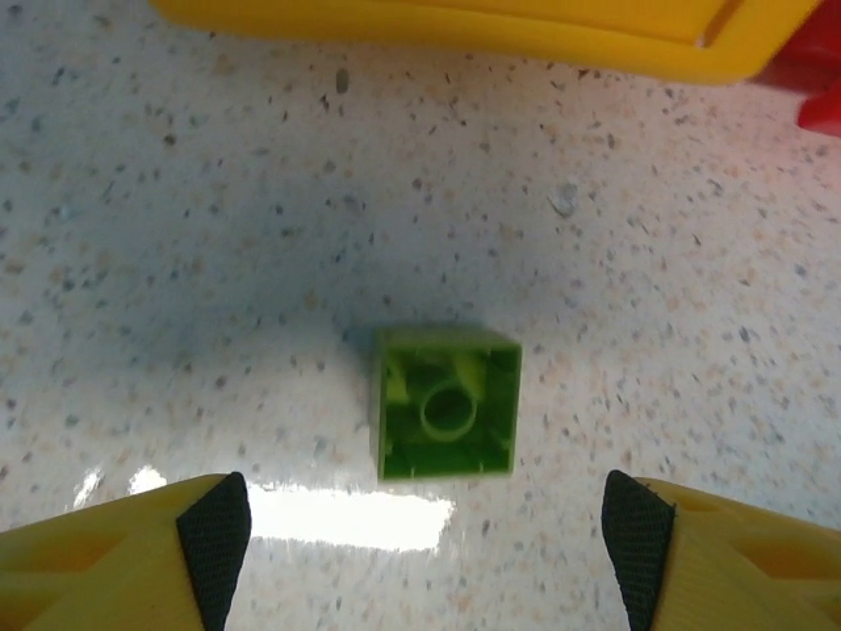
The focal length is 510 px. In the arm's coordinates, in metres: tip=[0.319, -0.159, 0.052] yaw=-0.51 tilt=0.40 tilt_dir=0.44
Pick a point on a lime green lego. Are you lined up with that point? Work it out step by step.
Lime green lego: at (447, 401)
Going straight down, the gripper lands at: (404, 454)
Gap right in the picture: about 0.010 m
Gap up in the picture: about 0.010 m
Picture right, in the arm's axes = (cos(yaw), sin(yaw)) = (cos(-0.51), sin(-0.51)) = (0.873, -0.488)
Picture up, in the arm's axes = (-sin(yaw), cos(yaw)) = (0.488, 0.873)
Move = gap right * picture right + gap up * picture up = 0.010 * (0.873, -0.488) + 0.010 * (0.488, 0.873) = (0.014, 0.004) m
Goal = tip + move = (0.319, -0.159) + (0.014, 0.004) = (0.333, -0.155) m
Length of the move = sqrt(0.014^2 + 0.004^2) = 0.015 m
Lined up (within 0.02 m)? 0.015 < 0.02, so yes
